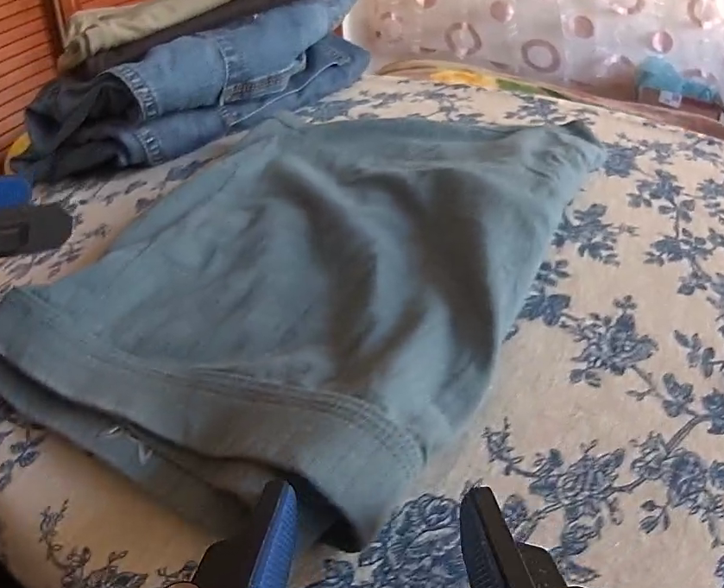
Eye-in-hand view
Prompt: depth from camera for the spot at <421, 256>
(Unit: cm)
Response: Approximately 22.3cm.

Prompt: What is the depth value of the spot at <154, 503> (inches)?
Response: Approximately 6.0in.

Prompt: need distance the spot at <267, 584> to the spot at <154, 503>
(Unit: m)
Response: Approximately 0.090m.

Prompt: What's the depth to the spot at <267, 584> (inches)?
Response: Approximately 3.1in.

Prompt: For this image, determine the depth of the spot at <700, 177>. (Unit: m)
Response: Approximately 0.310m.

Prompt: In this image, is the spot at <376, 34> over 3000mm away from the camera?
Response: No.

